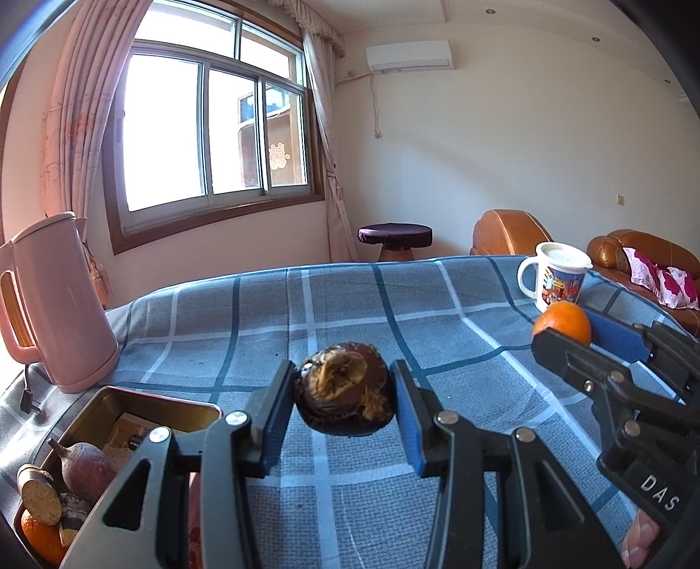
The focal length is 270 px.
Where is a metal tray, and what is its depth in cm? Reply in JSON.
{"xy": [154, 405], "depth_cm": 17.3}
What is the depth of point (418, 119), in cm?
195.7
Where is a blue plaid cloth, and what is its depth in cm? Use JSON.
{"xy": [339, 502], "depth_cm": 13.7}
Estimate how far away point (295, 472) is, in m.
0.160
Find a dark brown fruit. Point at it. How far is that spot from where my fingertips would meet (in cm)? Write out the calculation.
Where the fingertips would meet: pixel (341, 369), depth ≈ 13.1 cm
Dark brown fruit: pixel (344, 394), depth ≈ 9.8 cm
Ahead = object depth − fingertip depth = 9.8 − 13.1 = -3.3 cm
Right of the fingertips ≈ 0.1 cm
Down from the fingertips ≈ 0.1 cm
Distance = √(ahead² + right² + down²) = √((-3.3)² + 0.1² + 0.1²) = 3.3 cm
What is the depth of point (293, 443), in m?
0.185
